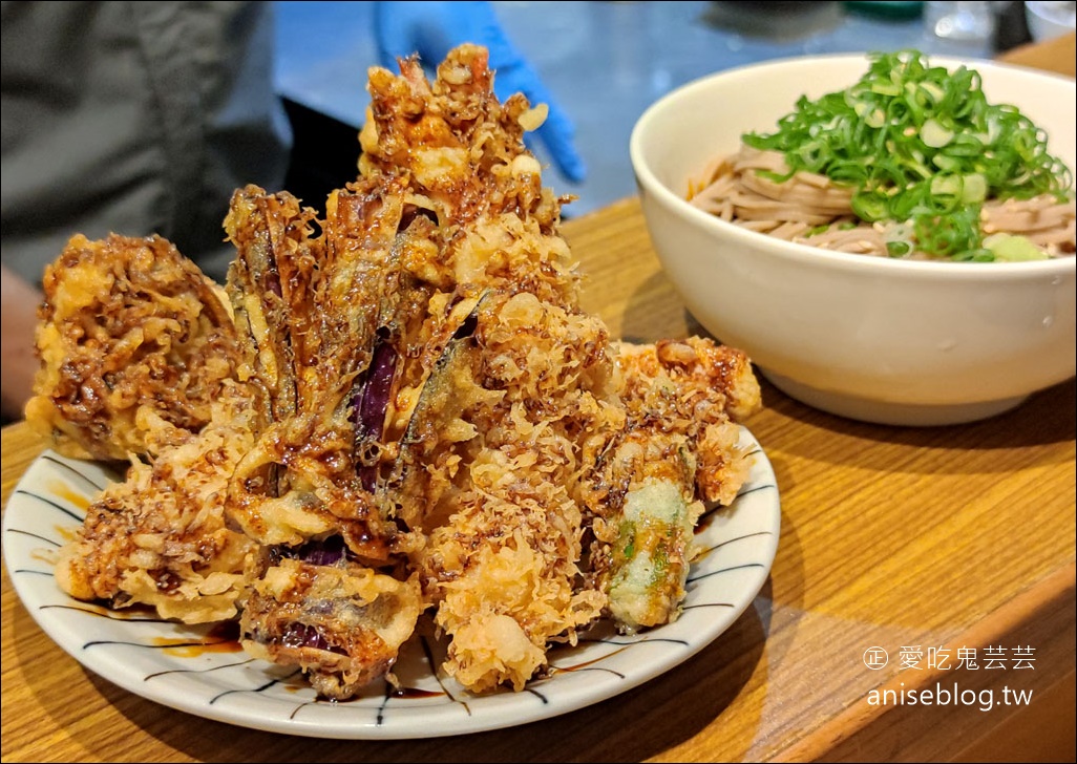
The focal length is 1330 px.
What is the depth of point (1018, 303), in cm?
42.2
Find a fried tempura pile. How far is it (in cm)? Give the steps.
Location: (394, 417)
Edge pixels: (27, 411), (743, 417)
Apparent span = √((743 − 27)² + (417 − 411)²) = 716 px
True span ≈ 20.0 cm
Depth = focal length × true span ÷ apparent span = 1330 × 20.0 ÷ 716 = 37.2 cm
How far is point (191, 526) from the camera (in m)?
0.37
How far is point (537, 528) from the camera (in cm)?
35.6
